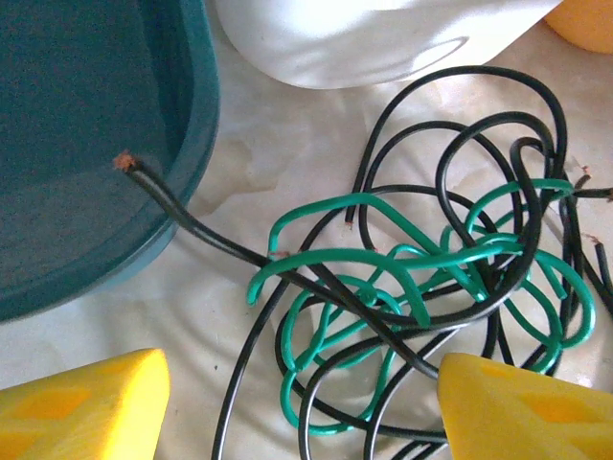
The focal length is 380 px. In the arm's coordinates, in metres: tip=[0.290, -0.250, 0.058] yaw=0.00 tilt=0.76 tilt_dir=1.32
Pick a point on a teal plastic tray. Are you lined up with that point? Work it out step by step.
Teal plastic tray: pixel (102, 79)
Going straight down, the gripper lands at: (277, 362)
Error right in the picture ≈ -0.071 m
Error up in the picture ≈ 0.104 m
Picture right, in the arm's axes = (cos(yaw), sin(yaw)) = (cos(0.00), sin(0.00)) = (1.000, 0.000)
Picture up, in the arm's axes = (-sin(yaw), cos(yaw)) = (0.000, 1.000)
Move = error right × picture right + error up × picture up = -0.071 × (1.000, 0.000) + 0.104 × (0.000, 1.000) = (-0.071, 0.104) m
New position = tip + move = (0.290, -0.250) + (-0.071, 0.104) = (0.219, -0.146) m
Distance to move = √((-0.071)² + 0.104²) = 0.126 m
Lined up (within 0.02 m)? 0.126 ≥ 0.02, so no
